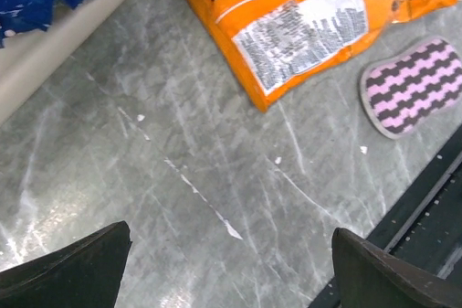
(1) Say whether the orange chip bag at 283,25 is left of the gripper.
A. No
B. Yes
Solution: A
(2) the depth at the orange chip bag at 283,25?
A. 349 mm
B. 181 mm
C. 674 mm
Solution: A
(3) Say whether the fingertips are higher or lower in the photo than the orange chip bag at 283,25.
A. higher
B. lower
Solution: B
